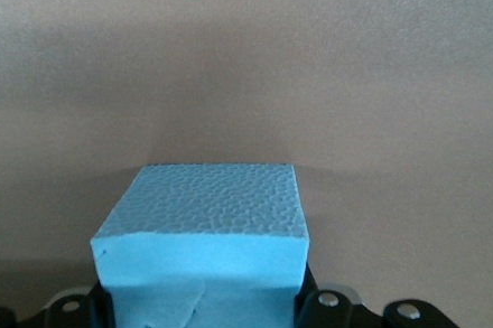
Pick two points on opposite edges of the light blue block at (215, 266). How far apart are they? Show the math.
True size ≈ 5.8 cm
Edge pixels: (96, 266), (305, 266)
Apparent size = 305 - 96 = 209 px
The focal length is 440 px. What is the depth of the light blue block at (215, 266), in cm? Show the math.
Distance = focal length * true size / apparent size = 440 * 5.8 / 209 = 12.2 cm
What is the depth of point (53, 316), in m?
0.11
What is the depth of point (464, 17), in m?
0.16
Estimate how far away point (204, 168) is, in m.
0.17
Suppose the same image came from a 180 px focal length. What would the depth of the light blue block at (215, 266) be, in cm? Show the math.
Distance = focal length * true size / apparent size = 180 * 5.8 / 209 = 5.0 cm
